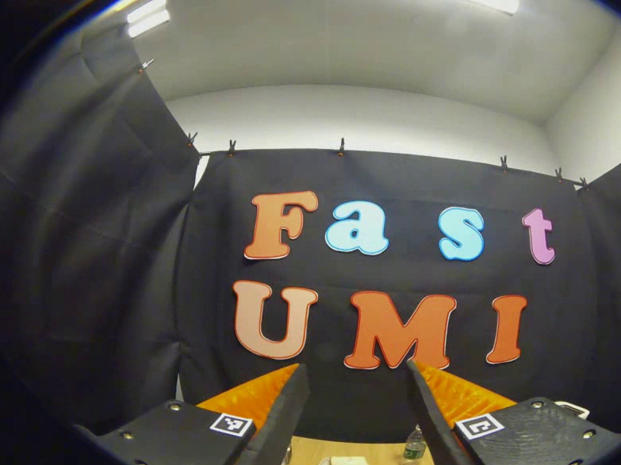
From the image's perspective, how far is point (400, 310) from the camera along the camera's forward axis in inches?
27.58

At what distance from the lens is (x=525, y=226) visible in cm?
71.3

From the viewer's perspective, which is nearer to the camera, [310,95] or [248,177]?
[248,177]

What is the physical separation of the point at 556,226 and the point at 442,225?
0.576 m

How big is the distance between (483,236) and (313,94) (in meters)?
1.872

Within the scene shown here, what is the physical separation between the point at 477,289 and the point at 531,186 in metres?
0.649

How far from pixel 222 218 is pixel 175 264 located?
0.288 meters

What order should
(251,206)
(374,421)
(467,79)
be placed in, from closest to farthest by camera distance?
(374,421)
(251,206)
(467,79)

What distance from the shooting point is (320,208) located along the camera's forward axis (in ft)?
3.033

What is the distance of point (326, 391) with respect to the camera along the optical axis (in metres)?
0.662

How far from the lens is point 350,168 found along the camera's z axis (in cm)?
98.1

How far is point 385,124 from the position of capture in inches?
62.94

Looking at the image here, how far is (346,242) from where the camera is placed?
84.9 centimetres

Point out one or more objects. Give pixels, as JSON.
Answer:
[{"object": "wooden table", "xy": [308, 464]}, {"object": "small bottle", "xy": [413, 444]}]

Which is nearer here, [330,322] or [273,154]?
[330,322]

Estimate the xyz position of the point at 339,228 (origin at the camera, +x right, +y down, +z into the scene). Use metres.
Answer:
(0.100, -0.016, 0.876)

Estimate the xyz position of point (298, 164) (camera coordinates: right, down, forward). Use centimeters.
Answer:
(-5.8, -32.8, 103.5)

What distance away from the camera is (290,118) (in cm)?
174.8
